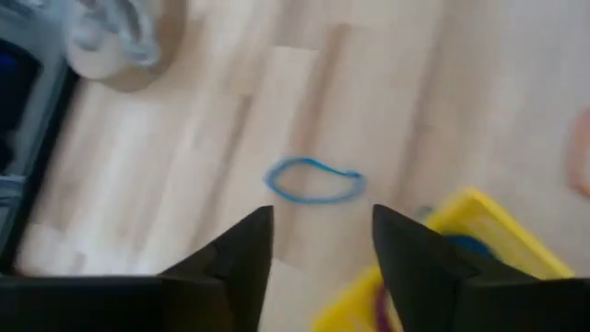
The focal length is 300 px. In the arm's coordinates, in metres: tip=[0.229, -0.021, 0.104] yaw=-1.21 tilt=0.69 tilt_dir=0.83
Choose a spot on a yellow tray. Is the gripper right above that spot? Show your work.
Yellow tray: pixel (472, 217)
Spot straight below the gripper: (369, 233)
Error right in the image ≈ 0.060 m
Error up in the image ≈ 0.005 m
Image right, in the arm's axes = (cos(yaw), sin(yaw)) = (cos(-1.21), sin(-1.21)) = (0.353, -0.936)
Image up, in the arm's axes = (-sin(yaw), cos(yaw)) = (0.936, 0.353)
Move = error right · image right + error up · image up = 0.060 · (0.353, -0.936) + 0.005 · (0.936, 0.353) = (0.026, -0.054) m
Target = tip + move = (0.229, -0.021) + (0.026, -0.054) = (0.255, -0.075) m
Distance to move = √(0.026² + (-0.054)²) = 0.060 m
Lined up (within 0.02 m)? 0.060 ≥ 0.02, so no
